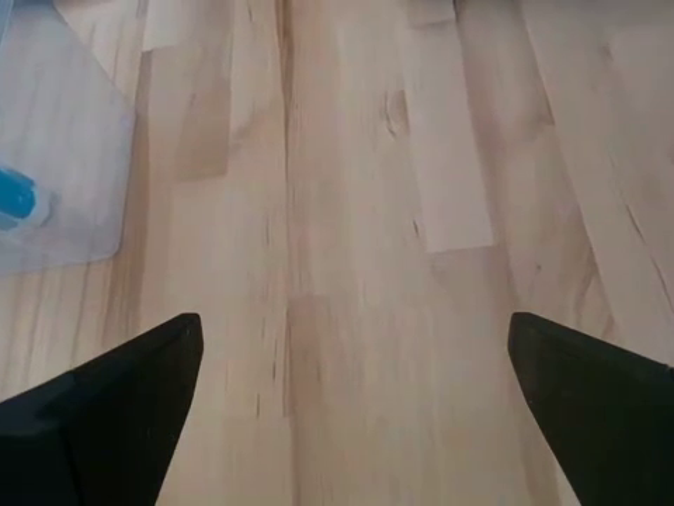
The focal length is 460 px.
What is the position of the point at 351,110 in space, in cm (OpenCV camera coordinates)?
(1.1, -10.7, 34.2)

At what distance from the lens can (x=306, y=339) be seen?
285mm

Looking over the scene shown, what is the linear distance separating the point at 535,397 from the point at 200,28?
42.6 centimetres

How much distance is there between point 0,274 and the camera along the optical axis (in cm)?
35.2

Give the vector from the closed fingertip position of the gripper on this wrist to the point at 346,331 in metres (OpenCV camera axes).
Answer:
(0.000, 0.028, 0.172)

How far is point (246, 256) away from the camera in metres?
0.315

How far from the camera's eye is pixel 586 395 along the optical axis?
0.082 meters

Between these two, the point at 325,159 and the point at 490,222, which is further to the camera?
the point at 325,159

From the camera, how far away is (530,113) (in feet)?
1.018

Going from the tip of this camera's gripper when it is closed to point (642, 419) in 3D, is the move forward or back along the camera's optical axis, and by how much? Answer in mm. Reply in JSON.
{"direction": "back", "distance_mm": 39}

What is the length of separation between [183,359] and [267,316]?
0.671 ft

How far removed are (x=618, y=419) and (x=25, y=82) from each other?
0.319m

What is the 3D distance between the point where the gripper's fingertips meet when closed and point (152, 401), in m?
0.050

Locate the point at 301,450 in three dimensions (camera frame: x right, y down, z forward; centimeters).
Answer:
(-2.1, 11.4, 26.1)

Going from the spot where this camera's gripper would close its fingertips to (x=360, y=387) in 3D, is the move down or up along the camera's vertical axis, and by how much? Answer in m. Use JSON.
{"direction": "down", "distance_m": 0.059}

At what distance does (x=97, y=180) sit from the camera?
12.79 inches

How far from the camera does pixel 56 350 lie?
0.319m

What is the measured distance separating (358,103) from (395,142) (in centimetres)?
4.7

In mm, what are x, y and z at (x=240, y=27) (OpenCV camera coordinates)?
(-86, -200, 400)

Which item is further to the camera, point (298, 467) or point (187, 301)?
point (187, 301)

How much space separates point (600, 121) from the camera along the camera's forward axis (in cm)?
29.8

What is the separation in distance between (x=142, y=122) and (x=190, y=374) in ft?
1.138

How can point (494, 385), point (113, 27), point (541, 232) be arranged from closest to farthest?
1. point (494, 385)
2. point (541, 232)
3. point (113, 27)

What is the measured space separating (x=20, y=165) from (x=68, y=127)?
0.058 meters

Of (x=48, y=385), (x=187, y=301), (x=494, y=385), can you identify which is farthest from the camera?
(x=187, y=301)

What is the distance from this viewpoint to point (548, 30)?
0.332 meters

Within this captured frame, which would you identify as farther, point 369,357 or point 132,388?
point 369,357
